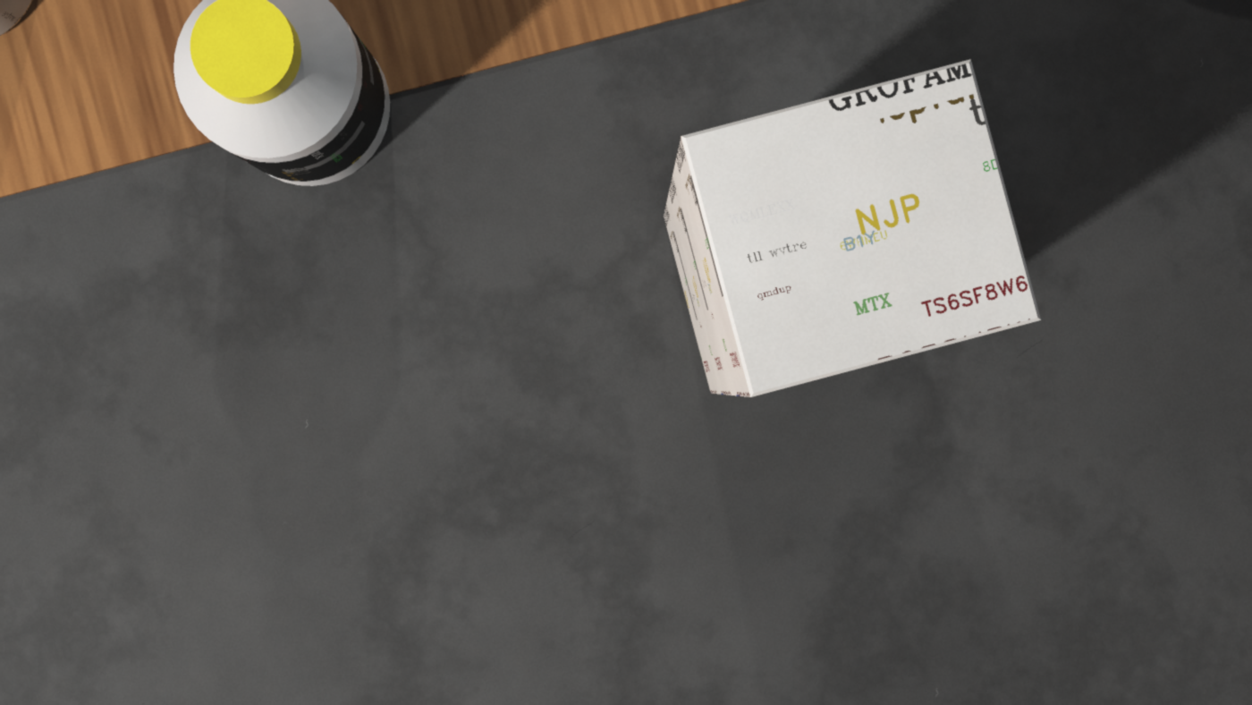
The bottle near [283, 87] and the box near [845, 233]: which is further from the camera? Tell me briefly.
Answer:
The bottle, by depth.
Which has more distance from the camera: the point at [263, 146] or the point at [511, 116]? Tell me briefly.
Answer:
The point at [511, 116], I'd say.
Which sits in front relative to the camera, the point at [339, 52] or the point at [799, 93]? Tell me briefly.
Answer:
Pretty sure it's the point at [339, 52].
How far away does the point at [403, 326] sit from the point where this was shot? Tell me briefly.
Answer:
It's roughly 660 mm from the lens.
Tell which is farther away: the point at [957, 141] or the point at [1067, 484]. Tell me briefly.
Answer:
The point at [1067, 484] is further.
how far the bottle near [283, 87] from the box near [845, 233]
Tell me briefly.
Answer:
Close to 191 mm.
